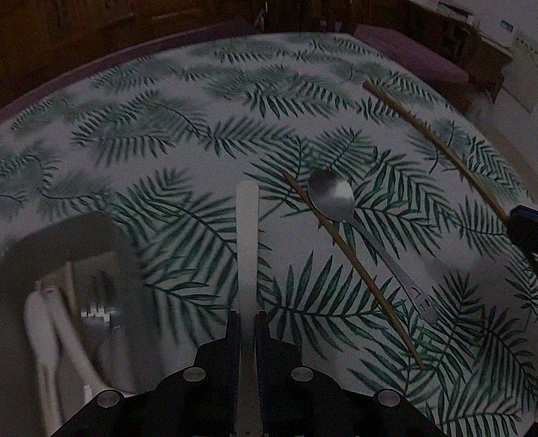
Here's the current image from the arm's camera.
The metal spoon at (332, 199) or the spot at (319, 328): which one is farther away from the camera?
metal spoon at (332, 199)

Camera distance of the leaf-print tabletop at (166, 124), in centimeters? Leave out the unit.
32.3

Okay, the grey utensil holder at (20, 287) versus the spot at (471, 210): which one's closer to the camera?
grey utensil holder at (20, 287)

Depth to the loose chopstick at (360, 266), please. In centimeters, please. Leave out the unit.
21.3

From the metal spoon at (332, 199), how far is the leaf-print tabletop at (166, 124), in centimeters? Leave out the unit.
22.7

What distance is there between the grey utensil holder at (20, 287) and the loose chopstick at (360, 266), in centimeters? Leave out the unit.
28.9

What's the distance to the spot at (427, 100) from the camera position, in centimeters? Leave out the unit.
40.3

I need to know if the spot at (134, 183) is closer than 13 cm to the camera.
No

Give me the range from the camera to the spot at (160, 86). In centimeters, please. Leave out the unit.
39.4

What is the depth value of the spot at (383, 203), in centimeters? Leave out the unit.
25.2

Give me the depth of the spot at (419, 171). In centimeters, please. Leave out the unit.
28.5

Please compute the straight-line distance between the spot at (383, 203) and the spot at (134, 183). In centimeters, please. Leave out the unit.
24.7

